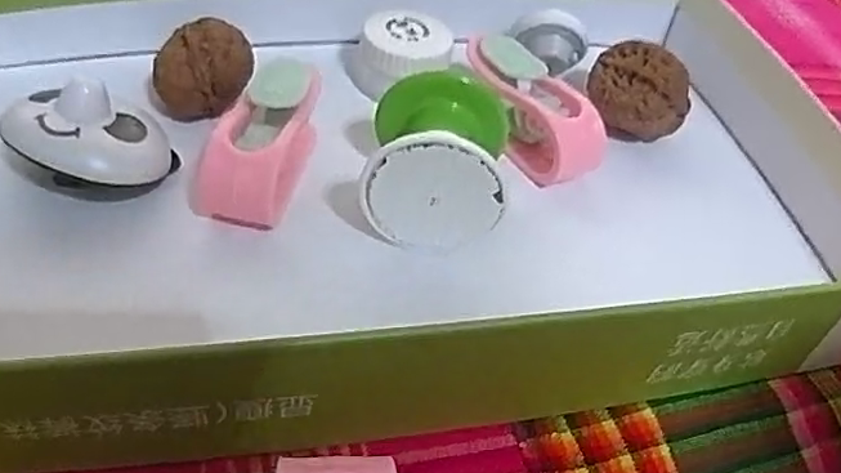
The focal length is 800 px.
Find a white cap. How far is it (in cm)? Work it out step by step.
Pixel: (401, 44)
Opposite edges: (348, 69), (444, 24)
Size in pixels = sqrt((444 - 348)^2 + (69 - 24)^2) = 106 px
Actual size ≈ 3.1 cm
Depth = focal length * actual size / size in pixels = 800 * 3.1 / 106 = 23.4 cm
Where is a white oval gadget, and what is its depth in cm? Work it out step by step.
Pixel: (430, 190)
Opposite edges: (366, 216), (497, 165)
Size in pixels = sqrt((497 - 366)^2 + (216 - 165)^2) = 141 px
Actual size ≈ 3.2 cm
Depth = focal length * actual size / size in pixels = 800 * 3.2 / 141 = 18.2 cm
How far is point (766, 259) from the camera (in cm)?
19.9
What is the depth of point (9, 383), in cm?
11.8
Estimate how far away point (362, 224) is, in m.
0.19
